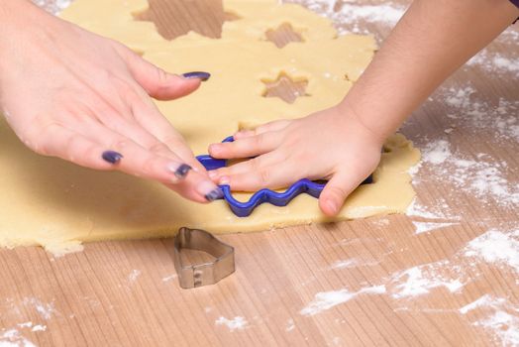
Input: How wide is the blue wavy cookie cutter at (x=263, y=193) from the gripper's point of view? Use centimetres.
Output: Just about 5.3 cm.
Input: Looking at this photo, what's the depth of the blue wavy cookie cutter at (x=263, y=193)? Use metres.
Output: Roughly 0.872 m from the viewpoint.
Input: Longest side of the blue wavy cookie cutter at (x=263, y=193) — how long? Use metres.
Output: About 0.118 m, I think.
